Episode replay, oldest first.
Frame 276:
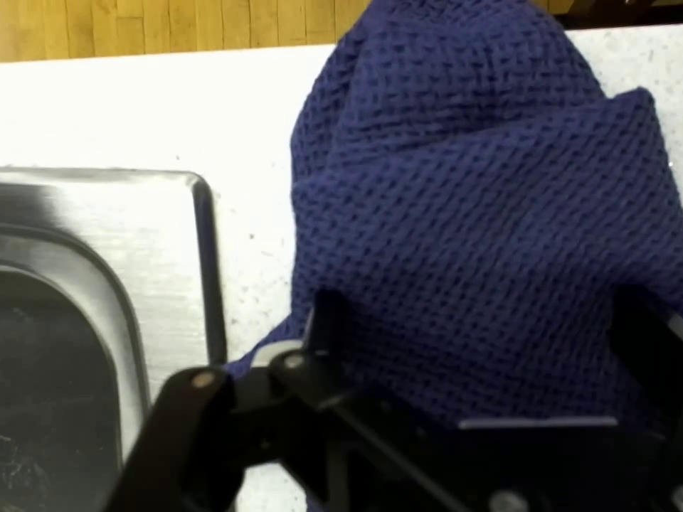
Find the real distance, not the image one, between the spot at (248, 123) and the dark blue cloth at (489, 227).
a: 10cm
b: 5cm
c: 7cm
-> a
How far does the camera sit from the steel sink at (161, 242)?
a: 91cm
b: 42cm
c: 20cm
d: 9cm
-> c
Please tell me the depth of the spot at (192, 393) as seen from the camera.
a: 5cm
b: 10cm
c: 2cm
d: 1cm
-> b
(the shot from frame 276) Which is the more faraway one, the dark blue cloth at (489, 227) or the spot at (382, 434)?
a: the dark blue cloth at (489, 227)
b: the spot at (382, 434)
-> a
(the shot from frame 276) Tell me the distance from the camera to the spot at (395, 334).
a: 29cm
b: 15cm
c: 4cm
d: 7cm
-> b
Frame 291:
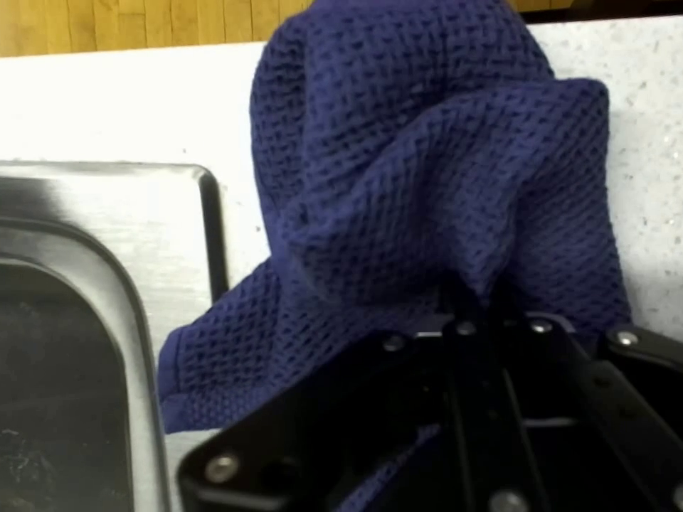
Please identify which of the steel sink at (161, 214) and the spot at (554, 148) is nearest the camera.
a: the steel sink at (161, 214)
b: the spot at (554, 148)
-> b
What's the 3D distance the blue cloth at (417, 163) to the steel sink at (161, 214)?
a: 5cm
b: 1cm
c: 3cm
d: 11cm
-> d
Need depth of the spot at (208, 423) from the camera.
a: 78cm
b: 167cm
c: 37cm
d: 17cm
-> d
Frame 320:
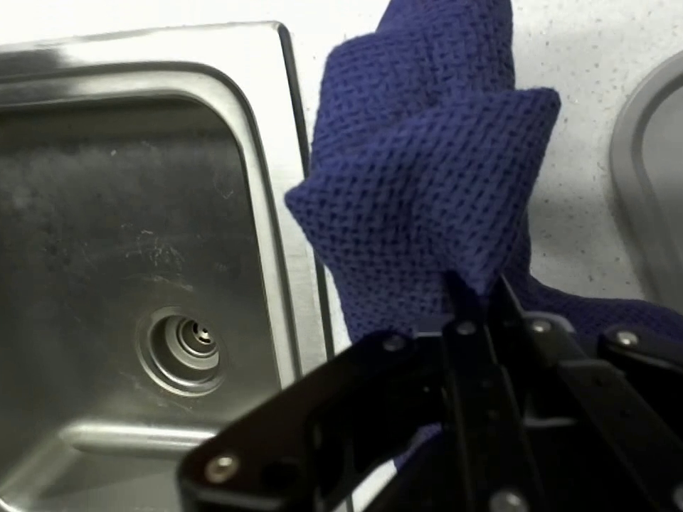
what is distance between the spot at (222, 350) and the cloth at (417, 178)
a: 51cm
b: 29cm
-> a
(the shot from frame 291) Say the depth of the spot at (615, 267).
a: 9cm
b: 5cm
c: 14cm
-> c
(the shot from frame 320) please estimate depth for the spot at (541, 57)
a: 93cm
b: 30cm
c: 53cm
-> b
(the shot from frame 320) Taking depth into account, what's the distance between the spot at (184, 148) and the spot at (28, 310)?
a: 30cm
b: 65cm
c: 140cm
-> a
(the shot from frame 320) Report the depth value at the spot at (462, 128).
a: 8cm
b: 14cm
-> b
